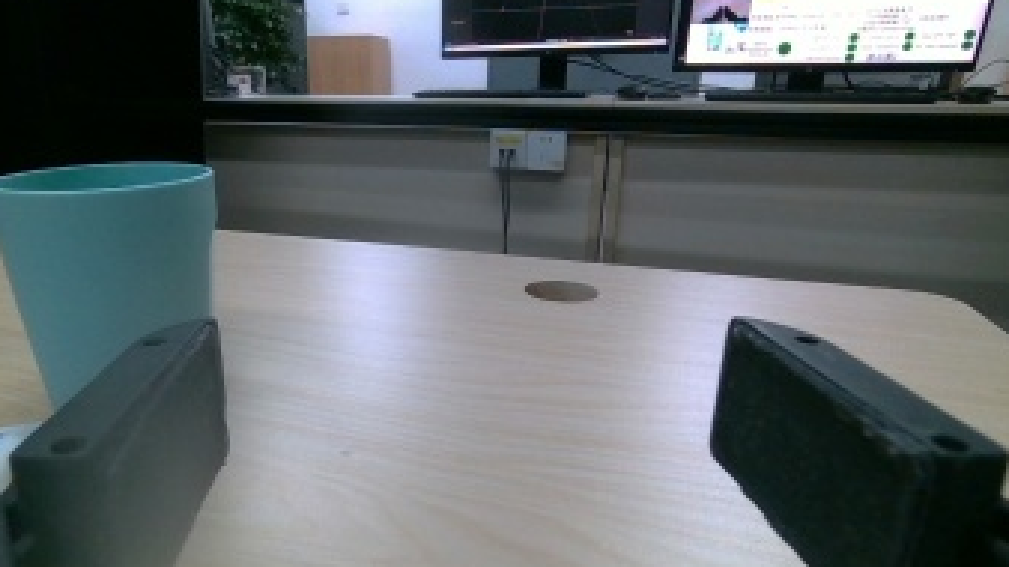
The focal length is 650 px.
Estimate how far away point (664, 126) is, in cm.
116.5
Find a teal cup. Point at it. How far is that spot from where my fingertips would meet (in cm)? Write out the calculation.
Where the fingertips would meet: pixel (465, 350), depth ≈ 11.2 cm
Teal cup: pixel (105, 228), depth ≈ 23.0 cm
Forward = object depth - fingertip depth = 23.0 - 11.2 = 11.8 cm
Right of the fingertips ≈ -11.8 cm
Down from the fingertips ≈ -3.6 cm
Total distance = √(forward² + right² + down²) = √(11.8² + (-11.8)² + (-3.6)²) = 17.1 cm
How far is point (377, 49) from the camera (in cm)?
299.6
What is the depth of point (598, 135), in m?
1.380
